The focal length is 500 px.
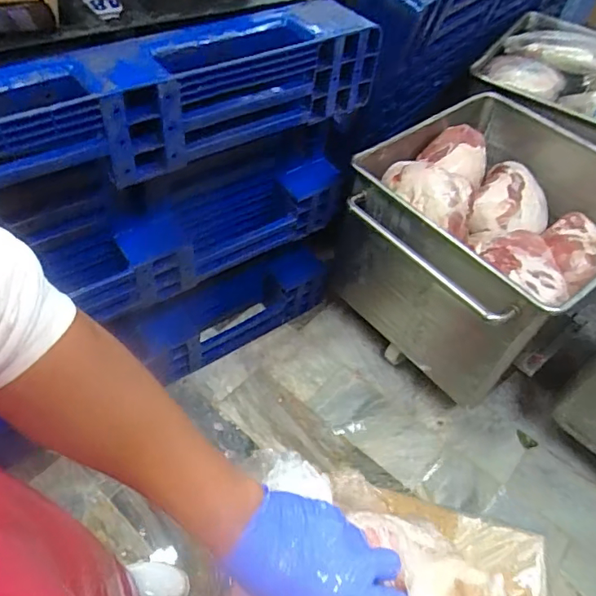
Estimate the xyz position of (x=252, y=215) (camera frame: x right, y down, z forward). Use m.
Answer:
(-0.128, -0.222, 1.355)

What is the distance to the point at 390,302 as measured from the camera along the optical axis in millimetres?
1431

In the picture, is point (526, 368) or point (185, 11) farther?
point (526, 368)

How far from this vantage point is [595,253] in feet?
4.350

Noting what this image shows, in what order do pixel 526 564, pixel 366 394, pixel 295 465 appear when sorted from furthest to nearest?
1. pixel 366 394
2. pixel 526 564
3. pixel 295 465

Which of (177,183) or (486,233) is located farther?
(486,233)

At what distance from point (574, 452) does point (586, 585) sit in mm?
363

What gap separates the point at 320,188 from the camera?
1.409 m

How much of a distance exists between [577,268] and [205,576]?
4.005ft

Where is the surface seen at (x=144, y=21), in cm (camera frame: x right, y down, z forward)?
(-30.5, -54.5, 98.2)

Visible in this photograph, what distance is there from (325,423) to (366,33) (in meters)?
1.045

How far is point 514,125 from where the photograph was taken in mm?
1519

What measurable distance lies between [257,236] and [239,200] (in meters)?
0.113

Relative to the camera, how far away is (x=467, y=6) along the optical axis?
4.372 feet

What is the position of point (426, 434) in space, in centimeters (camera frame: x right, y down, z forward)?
(37.6, 40.9, 150.8)

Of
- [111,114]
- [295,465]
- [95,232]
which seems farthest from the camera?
[95,232]

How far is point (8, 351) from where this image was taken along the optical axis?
284 mm

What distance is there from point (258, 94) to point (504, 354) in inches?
31.54

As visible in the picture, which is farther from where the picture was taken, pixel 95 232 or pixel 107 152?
pixel 95 232

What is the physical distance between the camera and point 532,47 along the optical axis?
1638 millimetres

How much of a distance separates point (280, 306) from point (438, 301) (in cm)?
56.8

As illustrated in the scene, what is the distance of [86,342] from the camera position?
32.7cm

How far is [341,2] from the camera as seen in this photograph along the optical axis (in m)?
1.092
